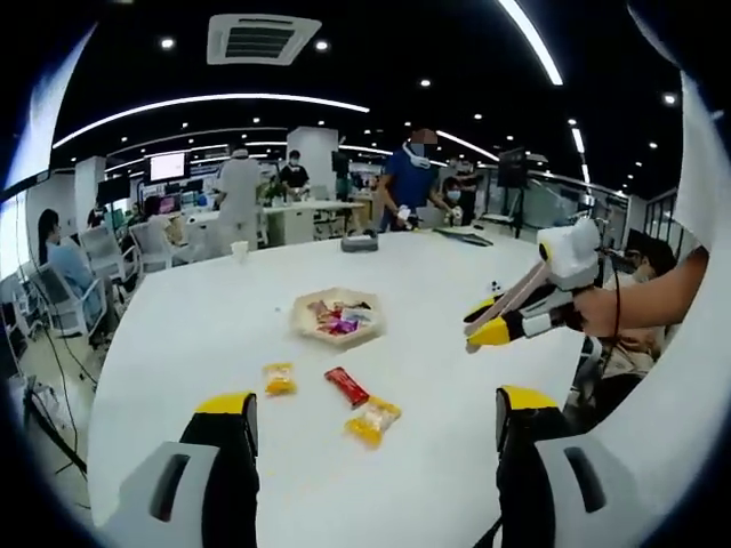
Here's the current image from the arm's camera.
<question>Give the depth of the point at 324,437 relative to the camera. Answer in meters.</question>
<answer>In this image, the depth of the point at 324,437 is roughly 0.263 meters.</answer>
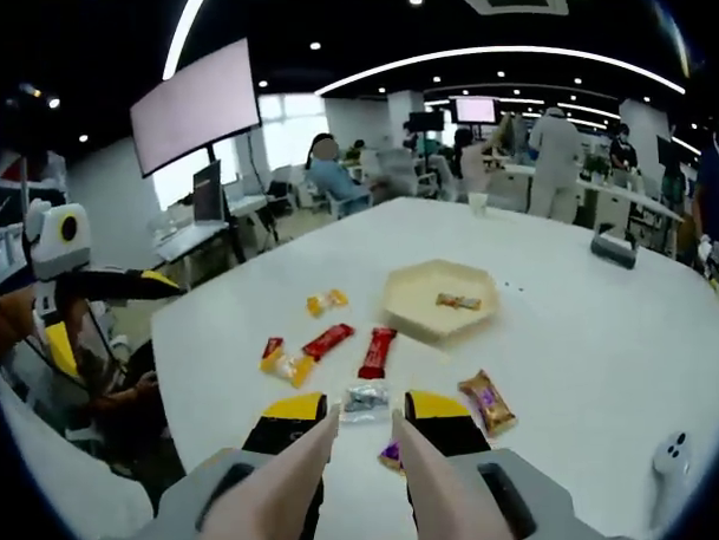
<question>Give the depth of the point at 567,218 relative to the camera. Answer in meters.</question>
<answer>In this image, the depth of the point at 567,218 is roughly 1.674 meters.</answer>
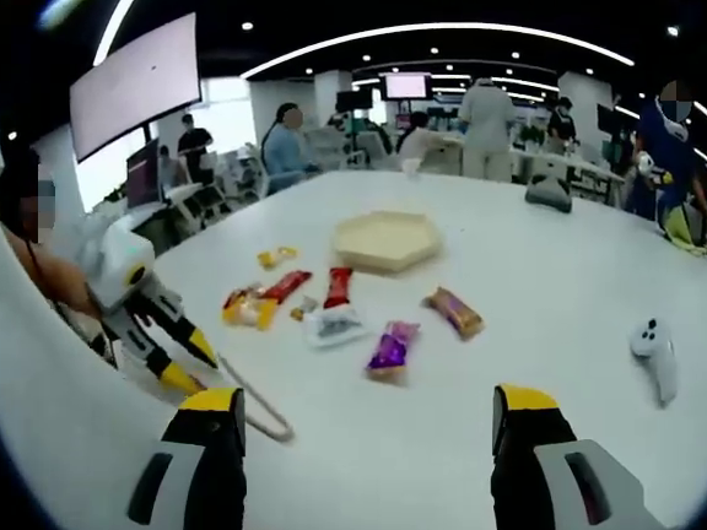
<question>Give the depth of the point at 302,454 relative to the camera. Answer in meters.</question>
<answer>In this image, the depth of the point at 302,454 is roughly 0.178 meters.</answer>
